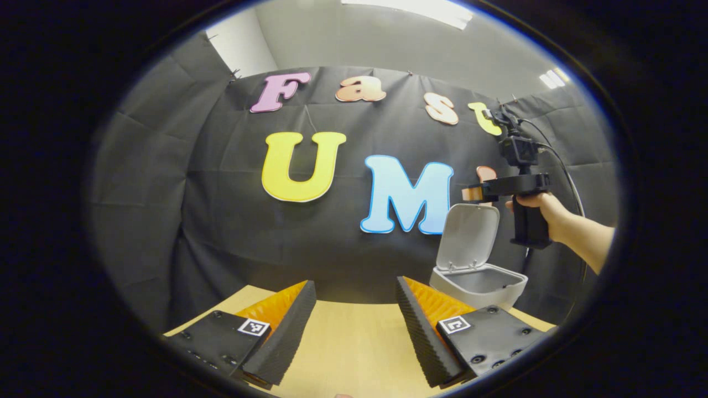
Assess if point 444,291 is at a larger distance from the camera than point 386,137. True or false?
false
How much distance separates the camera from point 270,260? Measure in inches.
26
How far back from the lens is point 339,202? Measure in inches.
27
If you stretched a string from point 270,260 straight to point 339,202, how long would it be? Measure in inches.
16
